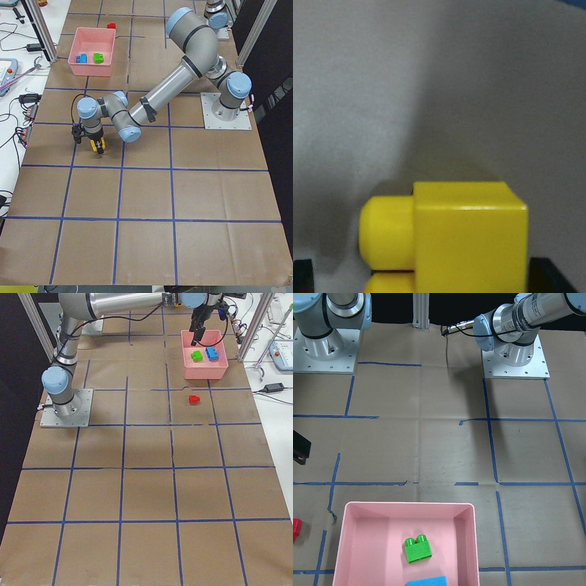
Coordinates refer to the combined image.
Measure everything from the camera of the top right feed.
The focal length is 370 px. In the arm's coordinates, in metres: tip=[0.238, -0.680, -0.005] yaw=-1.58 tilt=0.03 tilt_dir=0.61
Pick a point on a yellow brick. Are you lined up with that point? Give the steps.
Yellow brick: at (468, 251)
Where the gripper would land: (423, 265)
Gap right in the picture ≈ 0.014 m
Gap up in the picture ≈ 0.020 m
Picture right, in the arm's axes = (cos(yaw), sin(yaw)) = (cos(-1.58), sin(-1.58)) = (-0.009, -1.000)
Picture up, in the arm's axes = (-sin(yaw), cos(yaw)) = (1.000, -0.009)
Move = gap right × picture right + gap up × picture up = 0.014 × (-0.009, -1.000) + 0.020 × (1.000, -0.009) = (0.020, -0.014) m
New position = tip + move = (0.238, -0.680) + (0.020, -0.014) = (0.258, -0.694) m
Distance to move = √(0.020² + (-0.014)²) = 0.024 m
Lined up (within 0.02 m)? 0.024 ≥ 0.02, so no
